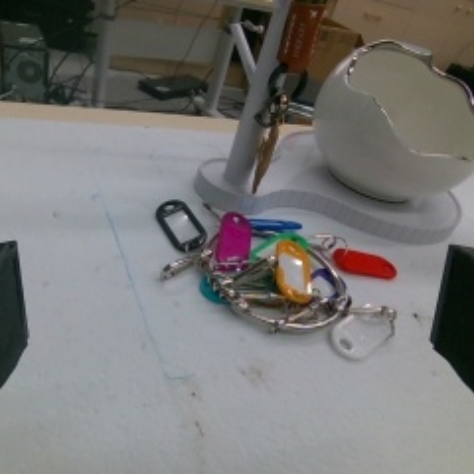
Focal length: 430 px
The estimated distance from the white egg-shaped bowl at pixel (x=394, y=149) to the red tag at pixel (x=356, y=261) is 8.6 centimetres.
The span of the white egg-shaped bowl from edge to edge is 12.6 centimetres.
